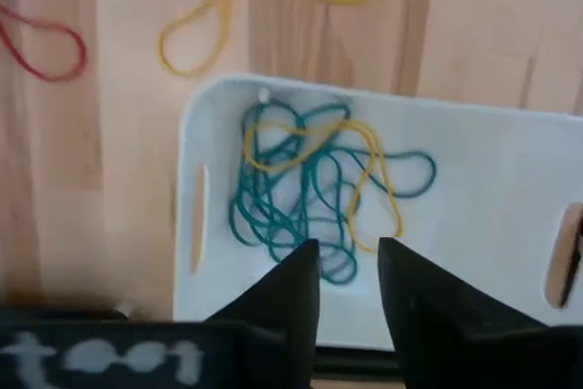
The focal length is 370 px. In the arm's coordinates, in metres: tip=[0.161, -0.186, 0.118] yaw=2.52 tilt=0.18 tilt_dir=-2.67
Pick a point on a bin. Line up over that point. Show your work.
Bin: pixel (497, 178)
Where the gripper would land: (319, 184)
Offset right in the picture ≈ 0.117 m
Offset up in the picture ≈ 0.003 m
Picture right, in the arm's axes = (cos(yaw), sin(yaw)) = (cos(2.52), sin(2.52)) = (-0.813, 0.582)
Picture up, in the arm's axes = (-sin(yaw), cos(yaw)) = (-0.582, -0.813)
Move = offset right × picture right + offset up × picture up = 0.117 × (-0.813, 0.582) + 0.003 × (-0.582, -0.813) = (-0.097, 0.066) m
Goal = tip + move = (0.161, -0.186) + (-0.097, 0.066) = (0.064, -0.120) m
Distance to move = √((-0.097)² + 0.066²) = 0.117 m
Lined up before moving (within 0.02 m)? 0.117 ≥ 0.02, so no
